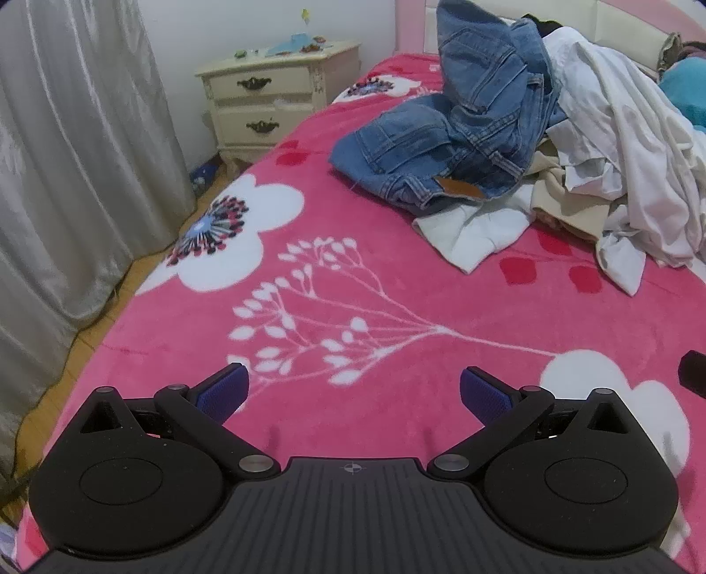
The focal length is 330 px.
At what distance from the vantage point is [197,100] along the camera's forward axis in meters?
1.16

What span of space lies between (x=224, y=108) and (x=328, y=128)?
83.1 cm

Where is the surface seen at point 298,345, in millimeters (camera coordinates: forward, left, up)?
(273, 46, -46)

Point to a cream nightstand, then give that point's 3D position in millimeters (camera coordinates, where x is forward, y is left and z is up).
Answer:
(274, 101), at (1029, 287, 681)

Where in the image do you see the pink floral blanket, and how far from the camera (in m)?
[309,274], 0.325 m

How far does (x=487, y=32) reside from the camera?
12.19 inches

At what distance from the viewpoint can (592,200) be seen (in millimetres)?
326

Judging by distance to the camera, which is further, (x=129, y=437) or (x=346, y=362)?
(x=346, y=362)

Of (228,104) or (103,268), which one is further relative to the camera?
(228,104)

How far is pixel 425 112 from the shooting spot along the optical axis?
0.41 meters

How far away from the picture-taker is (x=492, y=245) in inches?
13.56

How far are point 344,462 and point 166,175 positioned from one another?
4.252ft

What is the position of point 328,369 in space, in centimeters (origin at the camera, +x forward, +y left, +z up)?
(25.8, 2.1, -6.3)

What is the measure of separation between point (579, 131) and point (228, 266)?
44.8 cm

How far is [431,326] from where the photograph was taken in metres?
0.28

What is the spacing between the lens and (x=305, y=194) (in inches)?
16.32

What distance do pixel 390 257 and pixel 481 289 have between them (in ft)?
0.32

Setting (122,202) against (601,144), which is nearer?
(601,144)

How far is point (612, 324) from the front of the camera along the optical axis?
0.27 metres

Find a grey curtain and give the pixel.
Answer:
(66,154)
